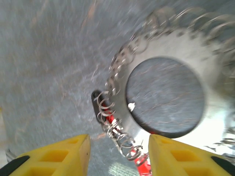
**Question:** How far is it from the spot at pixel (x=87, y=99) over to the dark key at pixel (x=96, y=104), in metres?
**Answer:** I'd say 0.020 metres.

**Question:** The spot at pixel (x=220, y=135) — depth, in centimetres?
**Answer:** The camera is 12.6 centimetres from the spot at pixel (x=220, y=135).

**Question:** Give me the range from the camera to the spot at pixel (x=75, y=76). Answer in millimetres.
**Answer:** 235 millimetres from the camera.

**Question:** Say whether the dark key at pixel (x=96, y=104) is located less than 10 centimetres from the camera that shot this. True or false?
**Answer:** False.

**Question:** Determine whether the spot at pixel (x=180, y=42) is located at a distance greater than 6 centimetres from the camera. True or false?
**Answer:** True.

